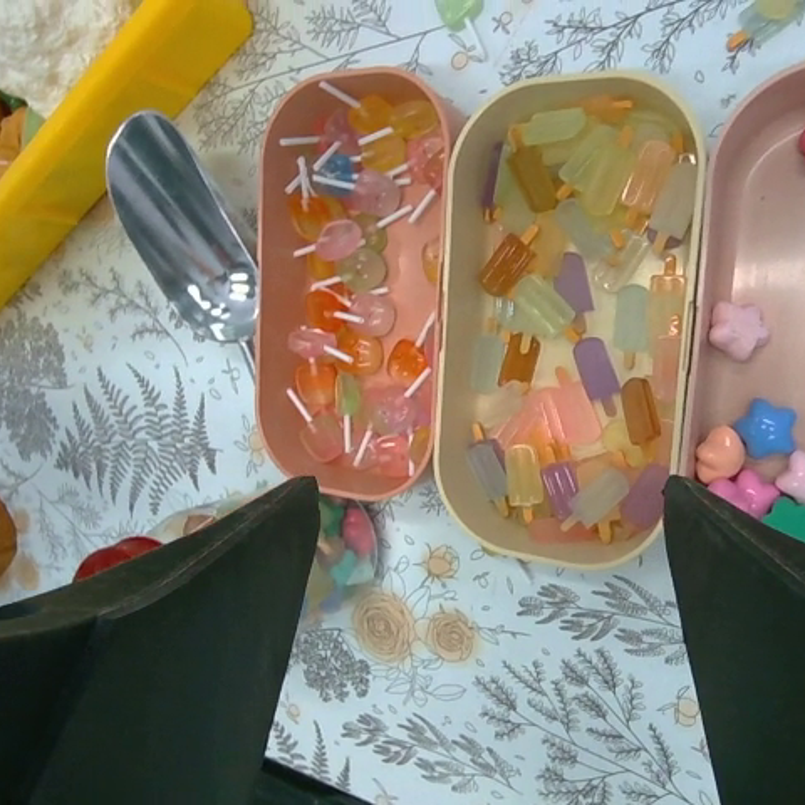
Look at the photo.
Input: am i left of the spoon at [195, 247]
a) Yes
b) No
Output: b)
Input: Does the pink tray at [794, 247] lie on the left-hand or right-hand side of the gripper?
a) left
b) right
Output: b)
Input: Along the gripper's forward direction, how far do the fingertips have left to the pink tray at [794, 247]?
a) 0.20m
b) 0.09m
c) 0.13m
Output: c)
